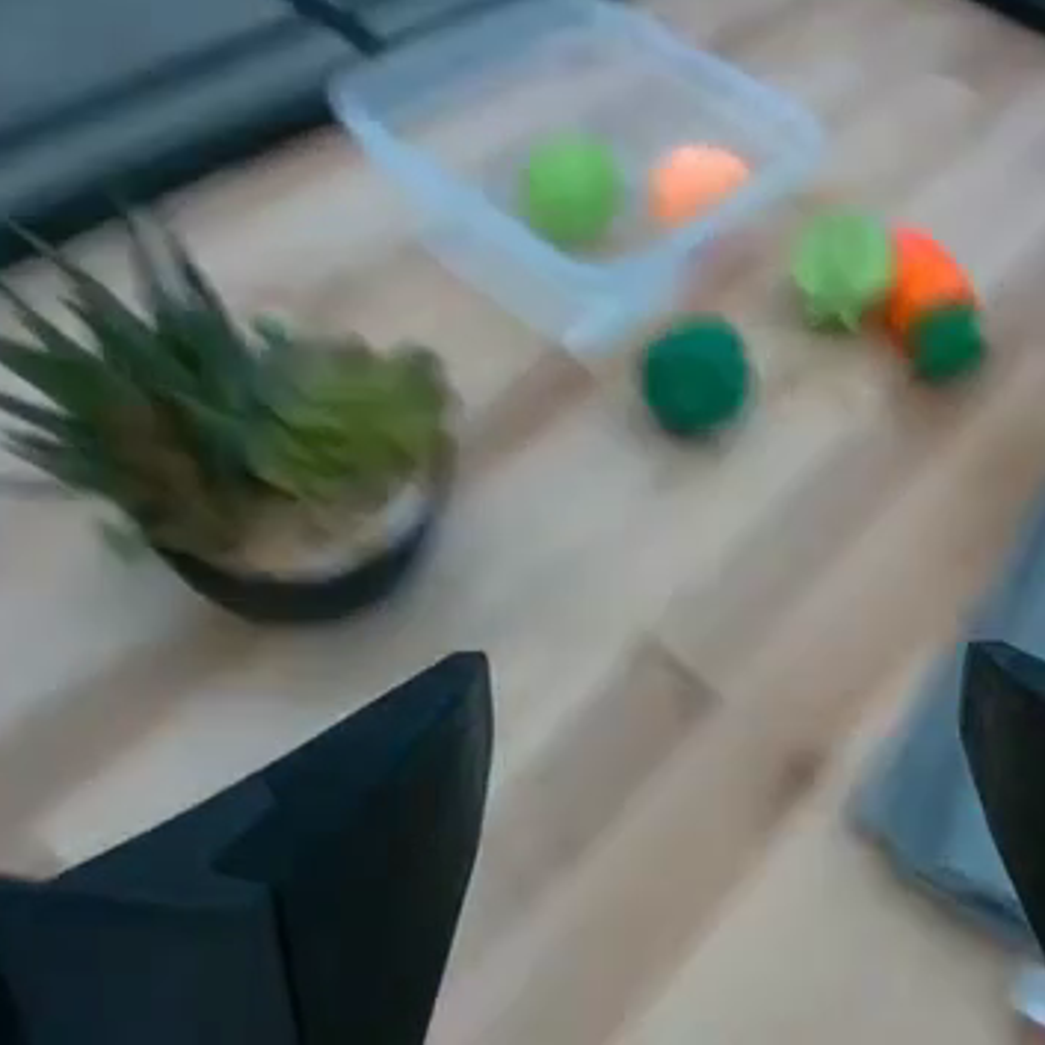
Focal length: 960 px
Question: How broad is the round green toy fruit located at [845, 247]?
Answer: Around 4.6cm, I'd say.

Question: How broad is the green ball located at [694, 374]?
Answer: Around 4.4cm, I'd say.

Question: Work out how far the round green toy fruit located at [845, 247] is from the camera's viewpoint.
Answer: Maybe 44.4cm.

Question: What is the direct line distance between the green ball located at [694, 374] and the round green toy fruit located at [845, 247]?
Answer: approx 11.6cm

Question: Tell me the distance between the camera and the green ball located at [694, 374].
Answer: That's 38.5cm.

